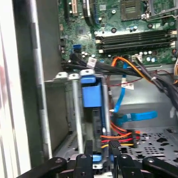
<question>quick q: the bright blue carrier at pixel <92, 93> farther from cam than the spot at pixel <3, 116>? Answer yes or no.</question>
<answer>No.</answer>
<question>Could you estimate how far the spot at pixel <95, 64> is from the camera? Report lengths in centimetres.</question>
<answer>Roughly 25.7 centimetres.</answer>
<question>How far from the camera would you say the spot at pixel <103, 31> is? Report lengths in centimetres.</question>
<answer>Looks like 31.7 centimetres.</answer>
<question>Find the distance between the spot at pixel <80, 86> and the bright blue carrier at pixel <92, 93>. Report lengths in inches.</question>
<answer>About 0.7 inches apart.</answer>
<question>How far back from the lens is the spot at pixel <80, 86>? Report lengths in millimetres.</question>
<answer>I'd estimate 193 millimetres.</answer>
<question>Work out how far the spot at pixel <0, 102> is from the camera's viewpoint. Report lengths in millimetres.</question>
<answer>Close to 384 millimetres.</answer>
